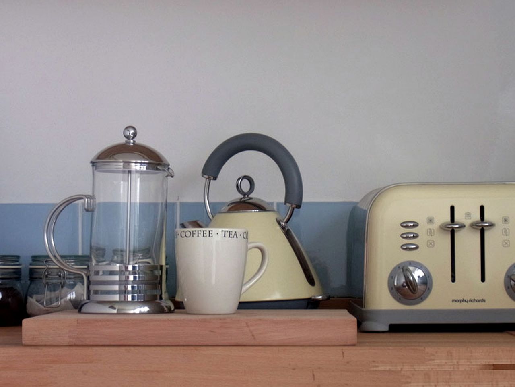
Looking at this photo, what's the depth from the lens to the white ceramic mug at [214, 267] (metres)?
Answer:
Around 1.377 metres.
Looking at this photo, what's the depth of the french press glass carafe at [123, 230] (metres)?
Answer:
Around 1.483 metres.
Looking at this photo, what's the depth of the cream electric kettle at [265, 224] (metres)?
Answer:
Around 1.555 metres.
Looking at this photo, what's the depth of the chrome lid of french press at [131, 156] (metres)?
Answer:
Around 1.462 metres.
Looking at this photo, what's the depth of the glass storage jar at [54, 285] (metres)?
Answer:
Around 1.571 metres.
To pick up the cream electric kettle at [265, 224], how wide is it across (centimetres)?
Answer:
Around 21.1 centimetres.
